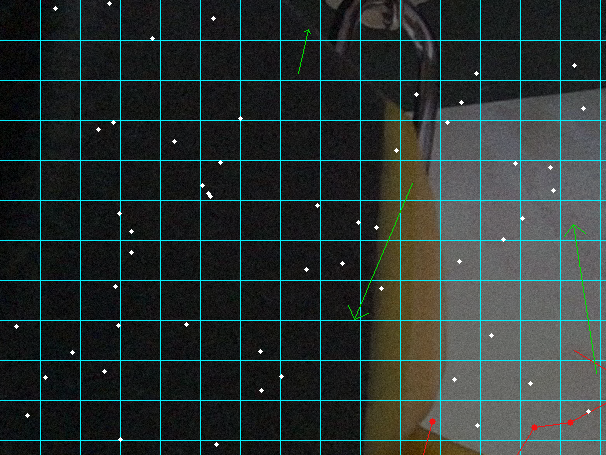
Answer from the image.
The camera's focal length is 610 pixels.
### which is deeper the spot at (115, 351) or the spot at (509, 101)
the spot at (509, 101)

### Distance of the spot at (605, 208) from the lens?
~6.1 in

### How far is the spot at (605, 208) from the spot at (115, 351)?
~5.8 in

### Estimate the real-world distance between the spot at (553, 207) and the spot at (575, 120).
~1.0 in

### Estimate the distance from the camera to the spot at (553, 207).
~6.1 in

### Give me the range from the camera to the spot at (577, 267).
~5.9 in

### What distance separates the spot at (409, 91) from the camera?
~6.2 in

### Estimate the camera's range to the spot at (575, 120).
~6.4 in

